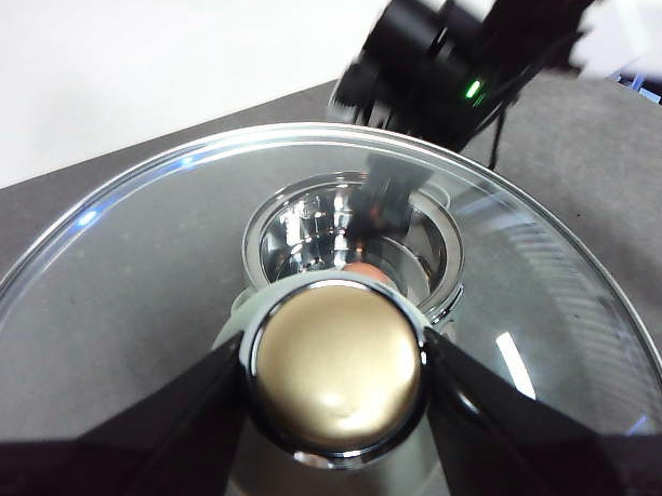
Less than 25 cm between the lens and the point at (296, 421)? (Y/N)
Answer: Y.
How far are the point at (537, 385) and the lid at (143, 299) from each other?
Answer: Approximately 48.0 cm.
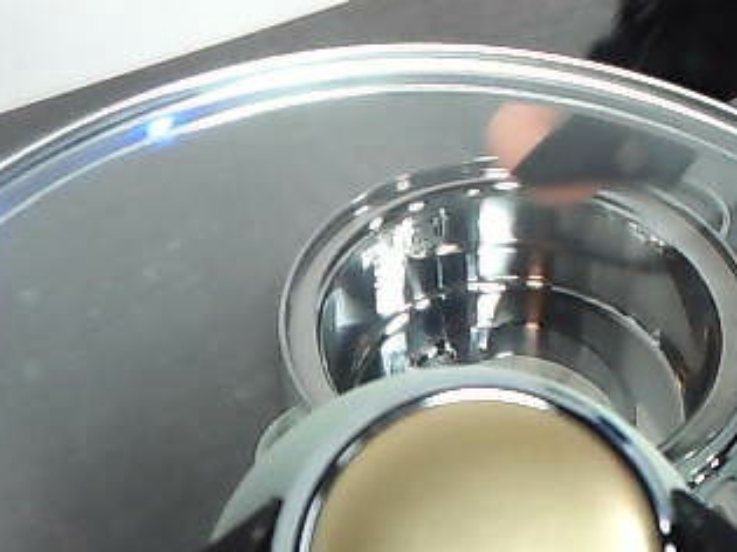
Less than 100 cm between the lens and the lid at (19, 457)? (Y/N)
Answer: Y.
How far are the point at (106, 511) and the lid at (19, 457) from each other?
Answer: Approximately 6.6 cm.
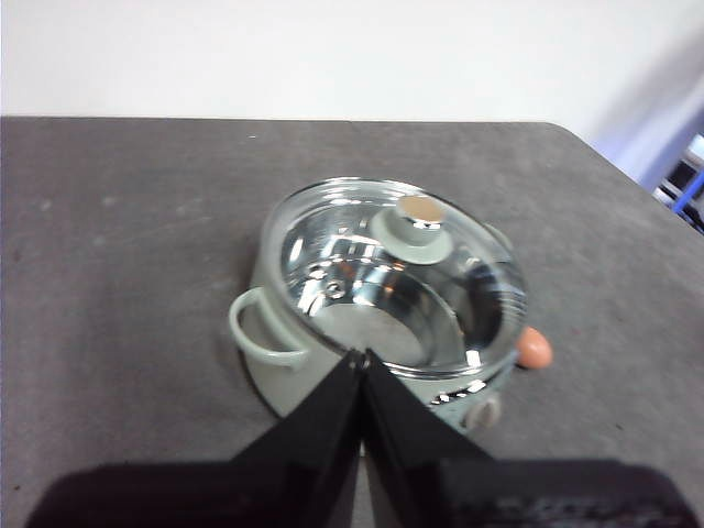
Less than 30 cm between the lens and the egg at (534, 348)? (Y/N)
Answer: N.
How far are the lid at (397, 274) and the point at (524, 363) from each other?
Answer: Approximately 17.6 cm.
